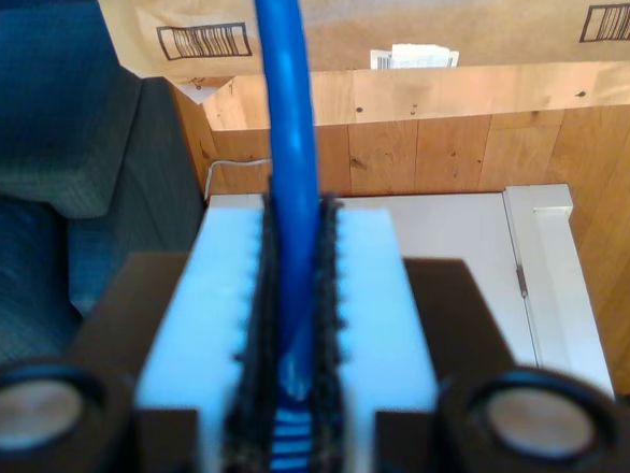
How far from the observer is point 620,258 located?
92.20 inches

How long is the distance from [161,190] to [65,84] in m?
0.41

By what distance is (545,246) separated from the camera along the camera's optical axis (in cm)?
199.9

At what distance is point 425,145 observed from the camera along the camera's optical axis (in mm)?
1971

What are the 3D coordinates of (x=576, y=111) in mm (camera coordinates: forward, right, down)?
(1823, 724, -347)

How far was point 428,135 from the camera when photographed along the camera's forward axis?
1935 millimetres

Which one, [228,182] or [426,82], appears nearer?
[426,82]

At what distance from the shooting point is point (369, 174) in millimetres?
2087

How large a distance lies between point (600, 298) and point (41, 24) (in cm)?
216.8

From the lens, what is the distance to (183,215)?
1.77 meters

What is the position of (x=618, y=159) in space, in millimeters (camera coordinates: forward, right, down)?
(1970, 907, -230)

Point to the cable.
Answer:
[285, 103]

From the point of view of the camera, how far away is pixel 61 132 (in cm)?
111.8

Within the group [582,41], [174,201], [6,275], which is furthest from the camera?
[174,201]

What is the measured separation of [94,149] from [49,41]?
0.959 feet

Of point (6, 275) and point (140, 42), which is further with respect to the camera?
point (6, 275)

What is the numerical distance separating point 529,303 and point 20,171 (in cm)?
140.0

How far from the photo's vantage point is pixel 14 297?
1050 millimetres
